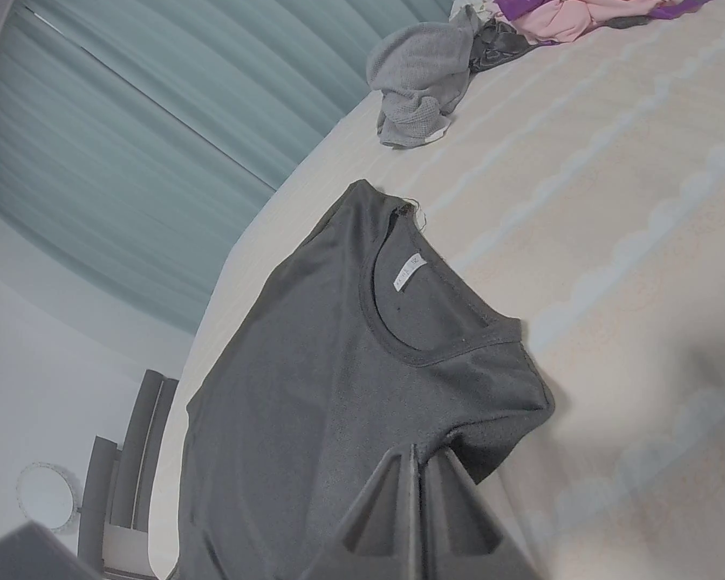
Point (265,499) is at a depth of 0.205 m.
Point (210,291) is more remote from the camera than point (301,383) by 1.868 m.
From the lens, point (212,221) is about 1.717 m away.
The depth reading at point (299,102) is 1.296 m.
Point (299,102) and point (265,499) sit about 1.596 m from each other.
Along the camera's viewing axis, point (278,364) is 0.313 m out.
